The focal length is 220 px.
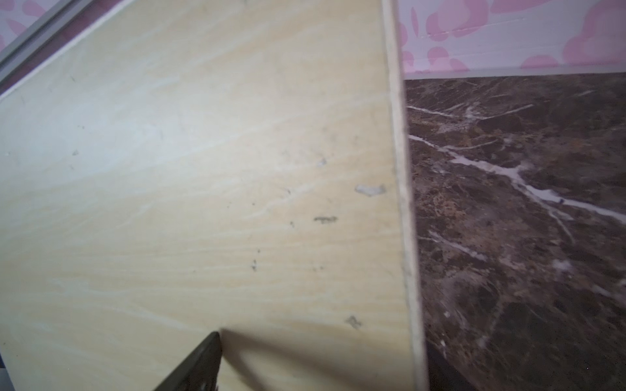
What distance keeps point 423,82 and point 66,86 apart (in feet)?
1.236

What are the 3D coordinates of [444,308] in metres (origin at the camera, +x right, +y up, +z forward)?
(0.107, -0.083, 0.175)

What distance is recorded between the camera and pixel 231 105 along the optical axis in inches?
2.86

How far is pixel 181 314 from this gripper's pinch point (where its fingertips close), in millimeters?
63

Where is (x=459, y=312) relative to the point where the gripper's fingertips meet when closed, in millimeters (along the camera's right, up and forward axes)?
(110, -33, 74)

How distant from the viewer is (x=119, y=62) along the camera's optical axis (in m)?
0.088

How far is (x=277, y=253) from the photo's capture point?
0.074 m

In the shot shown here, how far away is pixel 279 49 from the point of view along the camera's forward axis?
2.54 inches

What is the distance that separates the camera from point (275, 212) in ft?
0.237

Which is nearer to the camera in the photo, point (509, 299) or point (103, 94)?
point (103, 94)

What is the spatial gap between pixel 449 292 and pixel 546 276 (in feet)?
0.204

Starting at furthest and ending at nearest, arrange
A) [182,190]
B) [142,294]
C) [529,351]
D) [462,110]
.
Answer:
[462,110]
[529,351]
[142,294]
[182,190]

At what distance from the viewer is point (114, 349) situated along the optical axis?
0.127 metres

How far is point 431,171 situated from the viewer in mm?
243

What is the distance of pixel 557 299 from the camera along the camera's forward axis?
0.146 m

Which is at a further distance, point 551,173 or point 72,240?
point 551,173

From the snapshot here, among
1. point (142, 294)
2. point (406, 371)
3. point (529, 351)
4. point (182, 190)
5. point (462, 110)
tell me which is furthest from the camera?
point (462, 110)

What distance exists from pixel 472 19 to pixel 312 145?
34.5 cm

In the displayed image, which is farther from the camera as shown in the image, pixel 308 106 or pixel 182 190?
pixel 182 190

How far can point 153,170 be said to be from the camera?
90 millimetres

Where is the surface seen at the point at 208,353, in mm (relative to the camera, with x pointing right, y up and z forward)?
(-37, -53, 80)

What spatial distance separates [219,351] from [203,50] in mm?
106

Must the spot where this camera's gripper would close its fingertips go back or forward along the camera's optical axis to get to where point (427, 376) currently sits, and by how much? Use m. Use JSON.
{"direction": "back", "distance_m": 0.031}

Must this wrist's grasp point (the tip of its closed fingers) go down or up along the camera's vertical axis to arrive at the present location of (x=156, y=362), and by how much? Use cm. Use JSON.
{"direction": "down", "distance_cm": 2.9}

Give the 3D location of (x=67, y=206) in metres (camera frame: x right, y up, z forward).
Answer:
(-0.134, -0.005, 0.121)

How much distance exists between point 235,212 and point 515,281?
0.668ft

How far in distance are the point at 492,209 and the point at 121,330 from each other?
282 millimetres
